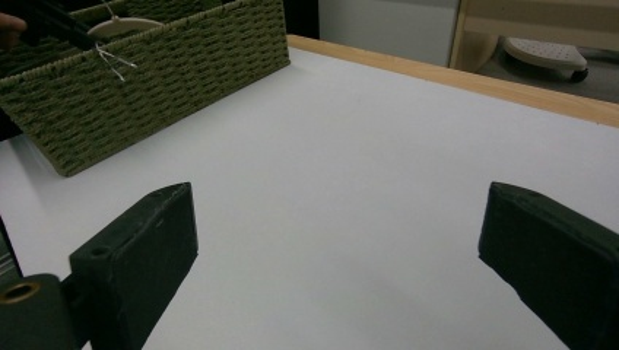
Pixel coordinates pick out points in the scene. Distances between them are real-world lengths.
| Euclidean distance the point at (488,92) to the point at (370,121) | 193 mm |
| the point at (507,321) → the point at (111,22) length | 608 mm |
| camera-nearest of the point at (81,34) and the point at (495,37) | the point at (81,34) |
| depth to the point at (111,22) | 481 mm |
